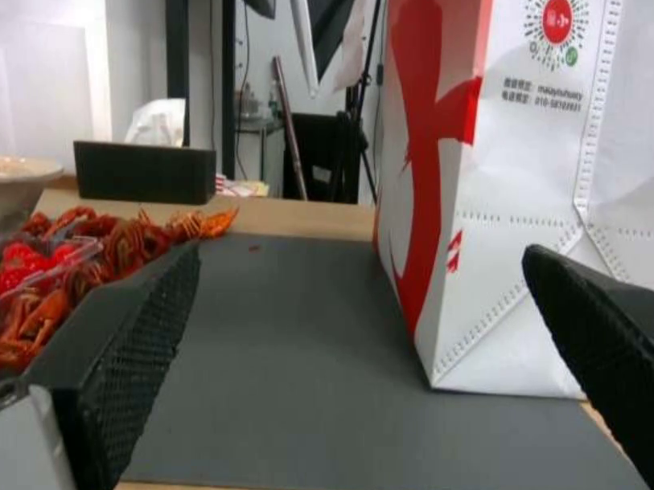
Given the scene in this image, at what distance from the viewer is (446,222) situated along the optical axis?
0.26 meters

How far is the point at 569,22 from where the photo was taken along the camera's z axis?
0.762ft

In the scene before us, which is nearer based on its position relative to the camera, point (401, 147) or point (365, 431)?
point (365, 431)

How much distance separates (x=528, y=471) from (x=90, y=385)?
9.00 inches

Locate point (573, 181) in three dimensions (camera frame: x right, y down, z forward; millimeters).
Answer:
(162, -31, 253)

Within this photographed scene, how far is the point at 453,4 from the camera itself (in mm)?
256

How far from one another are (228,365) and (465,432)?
6.64 inches

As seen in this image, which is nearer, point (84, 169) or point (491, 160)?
point (491, 160)

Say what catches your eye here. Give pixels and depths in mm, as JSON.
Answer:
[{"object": "bag", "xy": [503, 185], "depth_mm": 249}, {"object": "scraps", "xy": [60, 267], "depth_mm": 344}]

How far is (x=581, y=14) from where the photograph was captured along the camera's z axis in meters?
0.23

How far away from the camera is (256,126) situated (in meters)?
1.84

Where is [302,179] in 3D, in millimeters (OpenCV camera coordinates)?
(-170, -347, 2755)

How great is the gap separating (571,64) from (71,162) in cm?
85.2

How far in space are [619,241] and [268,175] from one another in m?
1.96

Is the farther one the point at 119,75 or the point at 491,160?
the point at 119,75

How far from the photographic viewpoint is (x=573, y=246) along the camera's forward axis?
26.2cm

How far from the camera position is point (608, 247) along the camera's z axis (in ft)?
0.86

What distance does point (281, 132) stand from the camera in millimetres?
2546
